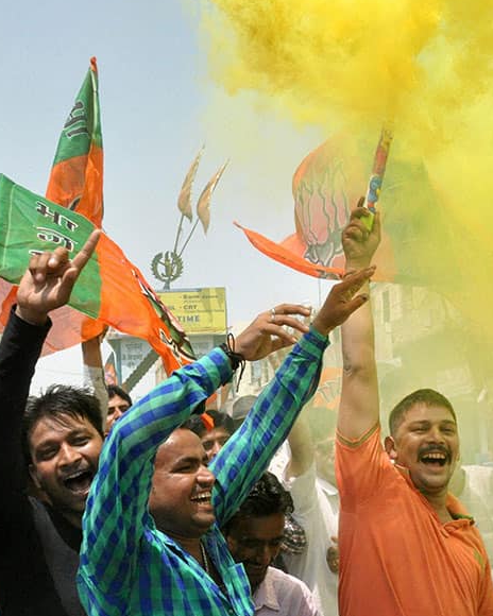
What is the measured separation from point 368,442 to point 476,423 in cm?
201

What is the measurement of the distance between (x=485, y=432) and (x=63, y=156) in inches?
89.0

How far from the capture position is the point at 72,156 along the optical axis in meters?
4.80

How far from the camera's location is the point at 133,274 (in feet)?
14.8

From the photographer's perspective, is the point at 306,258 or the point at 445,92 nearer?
the point at 445,92

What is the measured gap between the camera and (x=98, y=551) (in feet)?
6.09

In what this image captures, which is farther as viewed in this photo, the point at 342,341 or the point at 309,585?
the point at 309,585

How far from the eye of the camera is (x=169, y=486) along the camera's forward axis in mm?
2145

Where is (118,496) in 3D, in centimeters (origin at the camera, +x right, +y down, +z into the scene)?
(-23, 33, 184)

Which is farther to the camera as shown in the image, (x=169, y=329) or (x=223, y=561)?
(x=169, y=329)

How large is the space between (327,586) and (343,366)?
1.40 meters

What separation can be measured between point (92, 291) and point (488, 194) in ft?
5.47

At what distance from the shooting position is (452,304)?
4.32m

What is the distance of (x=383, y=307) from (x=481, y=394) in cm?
105

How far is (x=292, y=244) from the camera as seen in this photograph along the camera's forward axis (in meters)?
4.62

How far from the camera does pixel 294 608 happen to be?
119 inches

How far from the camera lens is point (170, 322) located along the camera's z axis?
179 inches

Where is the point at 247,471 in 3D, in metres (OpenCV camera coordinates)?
(0.00, 0.36, 2.31)

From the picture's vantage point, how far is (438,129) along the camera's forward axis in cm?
384

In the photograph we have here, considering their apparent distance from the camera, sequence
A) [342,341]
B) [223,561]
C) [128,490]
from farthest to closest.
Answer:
[342,341] > [223,561] > [128,490]

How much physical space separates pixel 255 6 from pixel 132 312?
1.36 meters

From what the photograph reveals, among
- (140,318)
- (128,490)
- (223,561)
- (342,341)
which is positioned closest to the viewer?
(128,490)

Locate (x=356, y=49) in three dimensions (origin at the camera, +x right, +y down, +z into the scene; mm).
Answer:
(395, -929, 3716)
